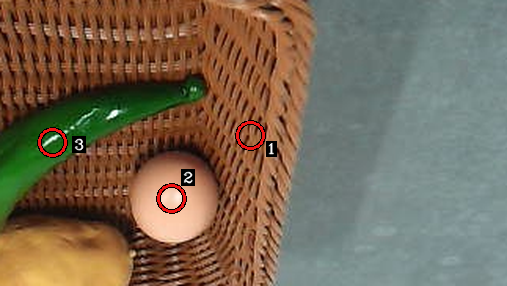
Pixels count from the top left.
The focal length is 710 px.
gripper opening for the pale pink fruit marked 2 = 1.7 inches
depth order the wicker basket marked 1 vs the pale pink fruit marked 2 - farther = The pale pink fruit
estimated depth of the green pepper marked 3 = 12.2 inches
